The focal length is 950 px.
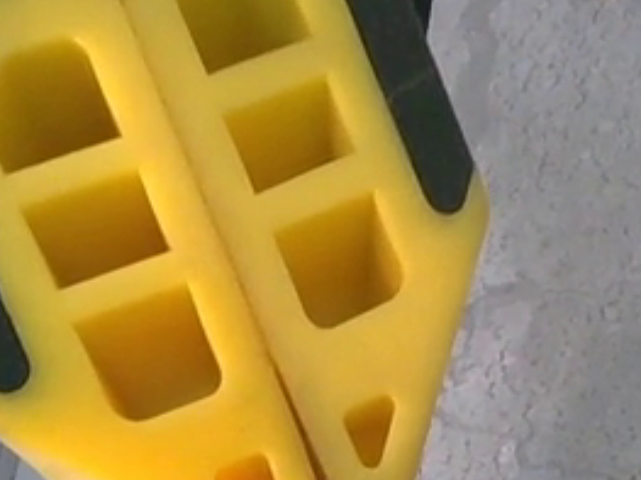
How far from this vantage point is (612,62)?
317 millimetres

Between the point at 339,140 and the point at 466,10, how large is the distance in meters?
0.284

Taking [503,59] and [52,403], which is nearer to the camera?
[52,403]

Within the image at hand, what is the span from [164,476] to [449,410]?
177 millimetres

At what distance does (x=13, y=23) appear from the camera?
8.7cm

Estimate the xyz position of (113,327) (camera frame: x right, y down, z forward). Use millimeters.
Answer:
(-18, 8, 86)

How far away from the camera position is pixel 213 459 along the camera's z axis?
84 mm

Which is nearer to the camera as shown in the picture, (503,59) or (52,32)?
(52,32)

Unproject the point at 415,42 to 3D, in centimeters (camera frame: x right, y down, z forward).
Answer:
(0.9, -1.9, 9.4)

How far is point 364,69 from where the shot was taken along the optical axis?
0.092m

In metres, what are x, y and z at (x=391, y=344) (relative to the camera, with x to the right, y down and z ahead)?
(0.007, 0.010, 0.089)

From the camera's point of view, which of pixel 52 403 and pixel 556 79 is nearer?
pixel 52 403

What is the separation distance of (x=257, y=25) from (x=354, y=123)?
1.4cm

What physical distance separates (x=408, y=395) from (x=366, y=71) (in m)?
0.031

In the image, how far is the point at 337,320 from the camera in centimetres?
10.0

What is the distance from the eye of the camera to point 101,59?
0.286ft

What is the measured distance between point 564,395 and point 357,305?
0.158 metres

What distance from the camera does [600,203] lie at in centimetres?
27.9

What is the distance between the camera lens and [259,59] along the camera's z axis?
91mm

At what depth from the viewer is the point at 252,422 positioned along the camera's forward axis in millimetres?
85
